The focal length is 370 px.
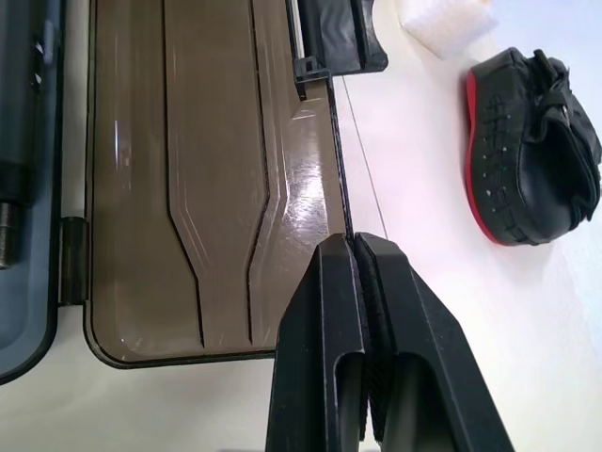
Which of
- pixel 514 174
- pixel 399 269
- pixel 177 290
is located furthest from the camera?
pixel 514 174

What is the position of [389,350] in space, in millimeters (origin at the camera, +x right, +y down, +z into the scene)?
(15, 20, 58)

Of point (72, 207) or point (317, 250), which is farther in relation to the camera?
point (72, 207)

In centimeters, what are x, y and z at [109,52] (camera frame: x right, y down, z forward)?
(-7.1, -6.5, 13.8)

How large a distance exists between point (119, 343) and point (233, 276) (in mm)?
44

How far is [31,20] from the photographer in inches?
5.17

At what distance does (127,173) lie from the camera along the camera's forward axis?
0.425ft

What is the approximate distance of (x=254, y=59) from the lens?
0.131m

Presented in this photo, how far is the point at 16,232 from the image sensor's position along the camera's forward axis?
120 mm

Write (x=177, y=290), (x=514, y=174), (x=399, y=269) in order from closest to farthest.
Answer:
(x=399, y=269) < (x=177, y=290) < (x=514, y=174)

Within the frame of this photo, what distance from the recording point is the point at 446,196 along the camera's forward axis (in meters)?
0.322

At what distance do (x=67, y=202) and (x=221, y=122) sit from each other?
6.2 centimetres

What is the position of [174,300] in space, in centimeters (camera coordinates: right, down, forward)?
(-3.9, 2.4, 11.9)

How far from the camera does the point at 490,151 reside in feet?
1.078

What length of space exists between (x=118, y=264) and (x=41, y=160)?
0.147 feet

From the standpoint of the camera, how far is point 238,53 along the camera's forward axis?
13.3 centimetres

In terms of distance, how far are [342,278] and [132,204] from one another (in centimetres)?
8.8

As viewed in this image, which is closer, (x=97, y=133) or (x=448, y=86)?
(x=97, y=133)

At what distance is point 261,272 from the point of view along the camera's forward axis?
0.384ft

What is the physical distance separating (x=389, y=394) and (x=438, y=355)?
0.011 meters

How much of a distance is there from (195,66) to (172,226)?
5.9cm

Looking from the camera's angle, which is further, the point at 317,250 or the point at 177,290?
the point at 177,290

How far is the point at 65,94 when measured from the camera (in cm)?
13.6
